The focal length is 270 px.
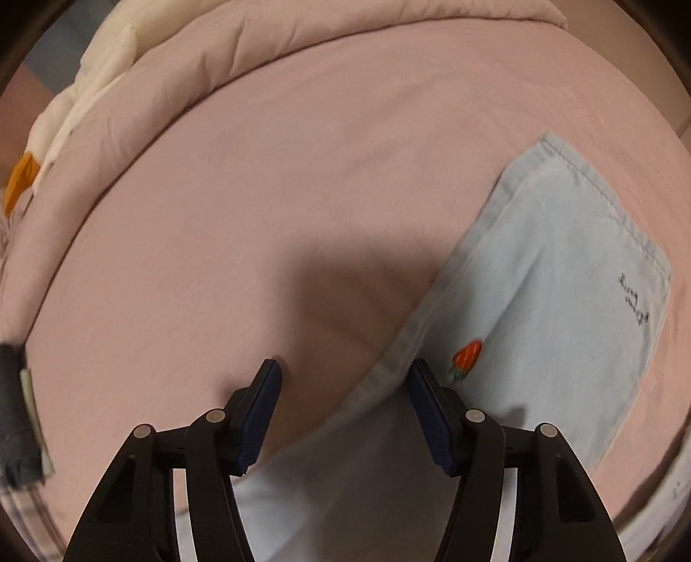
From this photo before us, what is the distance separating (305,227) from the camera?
0.129 metres

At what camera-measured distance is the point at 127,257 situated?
0.140 metres

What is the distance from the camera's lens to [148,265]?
0.446 feet

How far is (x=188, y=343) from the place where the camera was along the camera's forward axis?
12.2 cm

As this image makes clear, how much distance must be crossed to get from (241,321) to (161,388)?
67mm

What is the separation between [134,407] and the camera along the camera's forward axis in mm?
119

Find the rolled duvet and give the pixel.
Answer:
(268, 56)

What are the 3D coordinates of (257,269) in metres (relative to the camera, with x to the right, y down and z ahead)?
(-0.043, -0.014, 0.127)

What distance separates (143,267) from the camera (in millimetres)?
136

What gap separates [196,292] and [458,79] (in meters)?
0.232

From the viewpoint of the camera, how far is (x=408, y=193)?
0.426 feet

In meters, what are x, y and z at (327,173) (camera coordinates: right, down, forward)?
(-0.009, -0.067, 0.135)

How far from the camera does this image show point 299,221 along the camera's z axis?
0.427 feet

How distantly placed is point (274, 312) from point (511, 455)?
114mm

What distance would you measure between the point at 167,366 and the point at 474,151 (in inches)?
8.70
